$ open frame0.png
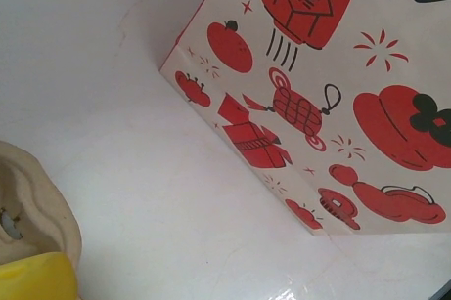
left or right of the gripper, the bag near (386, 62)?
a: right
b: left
a
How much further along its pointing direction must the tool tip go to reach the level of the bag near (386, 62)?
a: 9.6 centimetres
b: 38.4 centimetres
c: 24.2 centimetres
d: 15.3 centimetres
a
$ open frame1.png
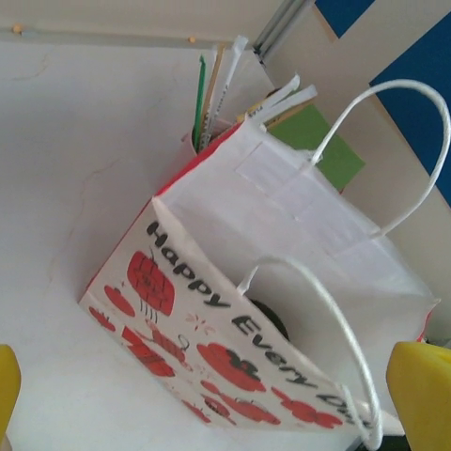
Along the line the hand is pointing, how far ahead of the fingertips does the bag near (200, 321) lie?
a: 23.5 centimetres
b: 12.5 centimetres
b
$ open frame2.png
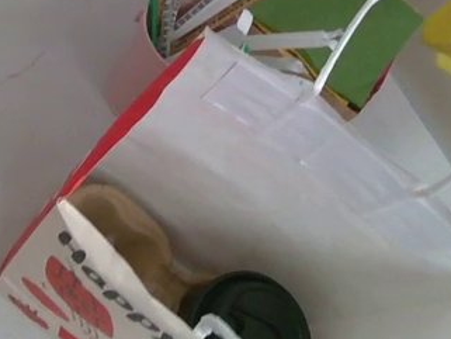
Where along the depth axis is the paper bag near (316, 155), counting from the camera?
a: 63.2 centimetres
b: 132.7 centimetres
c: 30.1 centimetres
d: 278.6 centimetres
c
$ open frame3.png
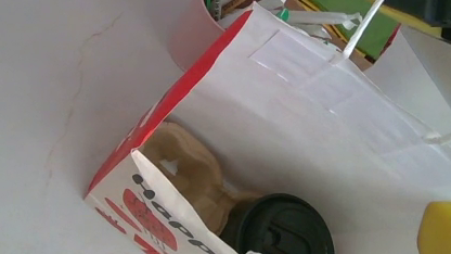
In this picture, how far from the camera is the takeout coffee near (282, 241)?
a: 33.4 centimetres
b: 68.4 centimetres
a
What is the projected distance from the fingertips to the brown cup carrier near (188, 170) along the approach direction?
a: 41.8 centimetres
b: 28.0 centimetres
b
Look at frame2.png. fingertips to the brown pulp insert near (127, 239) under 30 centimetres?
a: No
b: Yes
a
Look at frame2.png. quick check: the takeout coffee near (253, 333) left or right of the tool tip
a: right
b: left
a
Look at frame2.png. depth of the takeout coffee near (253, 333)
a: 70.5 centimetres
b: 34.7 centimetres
b
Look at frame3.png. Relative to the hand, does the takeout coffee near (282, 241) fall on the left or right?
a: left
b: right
b
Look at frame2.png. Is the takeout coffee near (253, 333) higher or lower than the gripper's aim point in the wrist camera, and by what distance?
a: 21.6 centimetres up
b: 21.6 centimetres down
b
